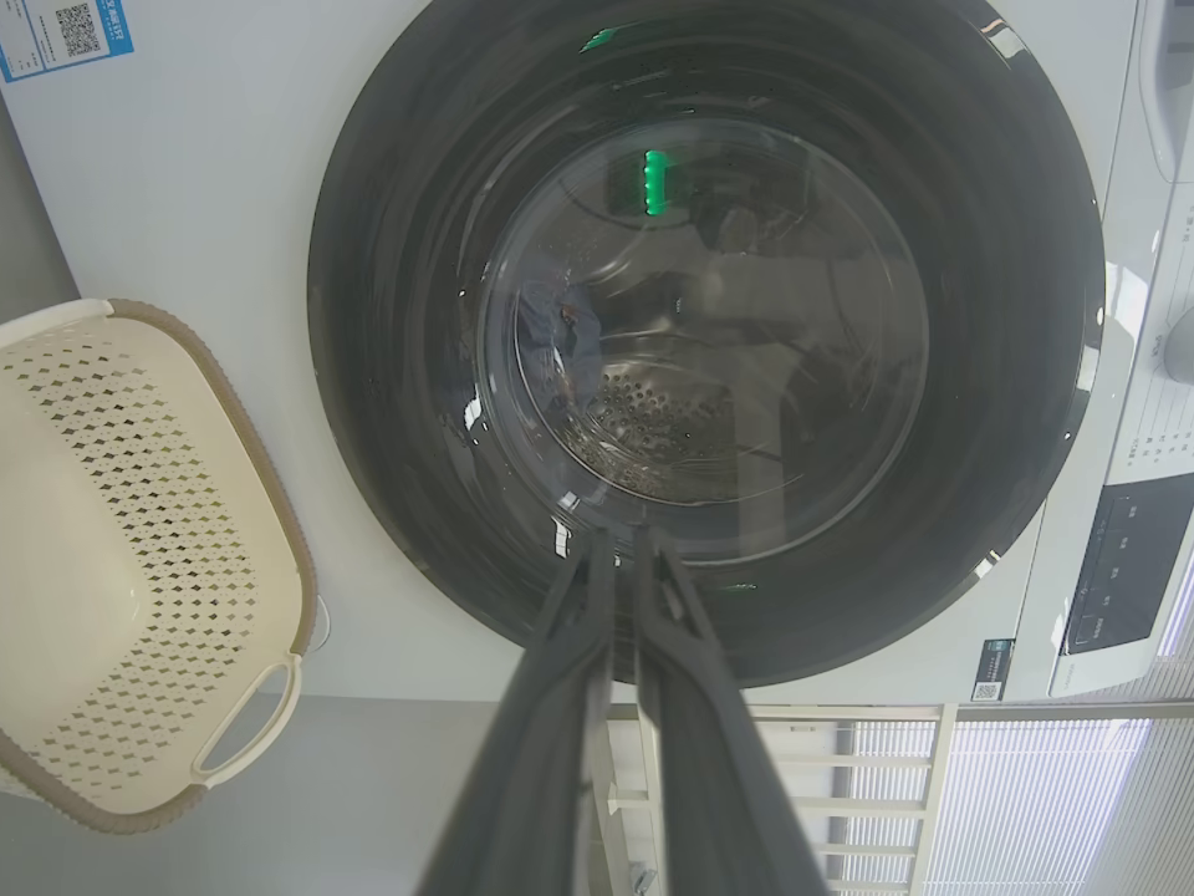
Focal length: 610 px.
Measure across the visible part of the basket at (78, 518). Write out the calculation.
Real span ≈ 27.3 cm
Edge pixels: (78, 301), (78, 820)
Apparent span = 820 − 301 = 519 px
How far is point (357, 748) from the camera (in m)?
0.767
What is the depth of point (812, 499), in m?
0.420
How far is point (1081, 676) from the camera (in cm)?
46.8
